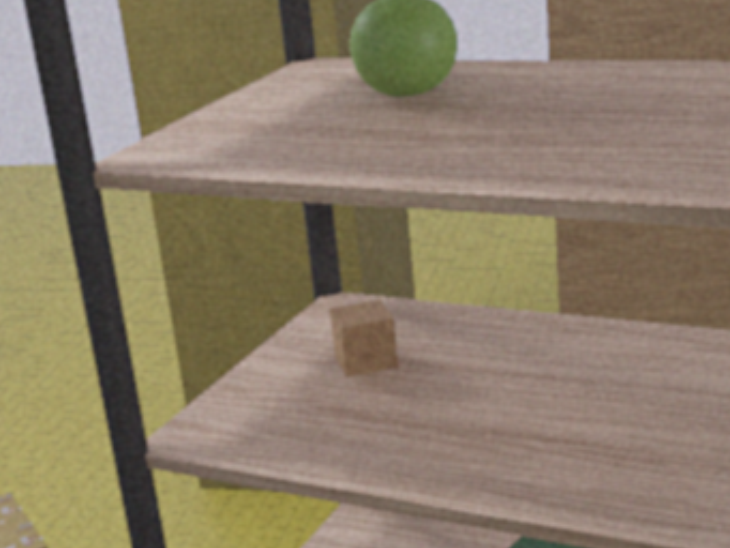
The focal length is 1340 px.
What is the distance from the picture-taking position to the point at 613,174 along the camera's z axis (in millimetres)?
596

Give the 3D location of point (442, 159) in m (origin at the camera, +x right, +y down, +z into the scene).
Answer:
(0.037, -0.054, 0.643)

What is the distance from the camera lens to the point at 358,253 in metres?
2.775

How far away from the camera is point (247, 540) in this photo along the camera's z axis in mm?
2875

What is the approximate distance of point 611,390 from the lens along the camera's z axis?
76.2 cm

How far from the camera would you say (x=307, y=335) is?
876 millimetres

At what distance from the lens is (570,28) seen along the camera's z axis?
210.7cm

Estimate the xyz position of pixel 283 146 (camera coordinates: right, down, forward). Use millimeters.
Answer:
(-42, -65, 692)

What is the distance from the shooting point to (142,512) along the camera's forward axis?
750 millimetres

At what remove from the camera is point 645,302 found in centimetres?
224.8

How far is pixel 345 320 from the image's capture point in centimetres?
80.9

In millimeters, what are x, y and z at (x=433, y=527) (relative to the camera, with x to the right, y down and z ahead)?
(49, 181, 948)
